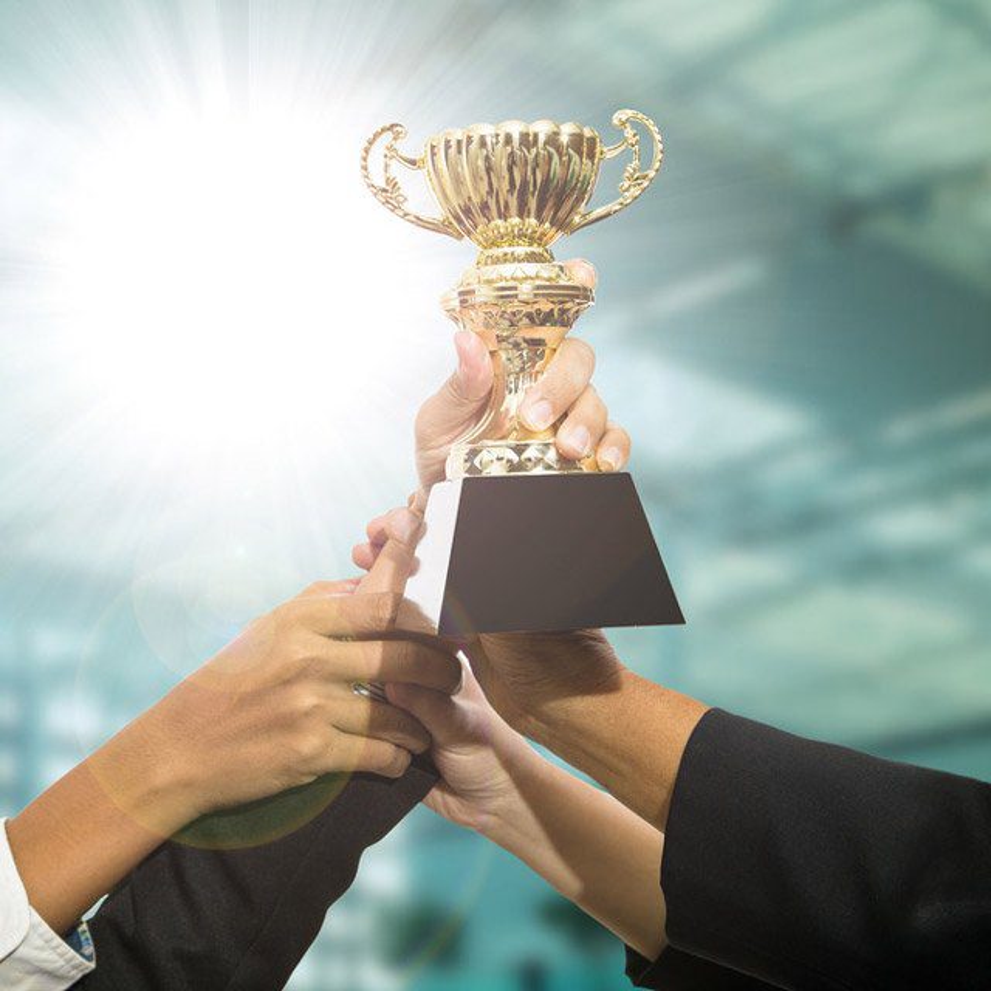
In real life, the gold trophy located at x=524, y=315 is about 0.253 metres long.
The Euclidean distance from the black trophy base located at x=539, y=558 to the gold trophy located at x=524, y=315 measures 0.128 metres.
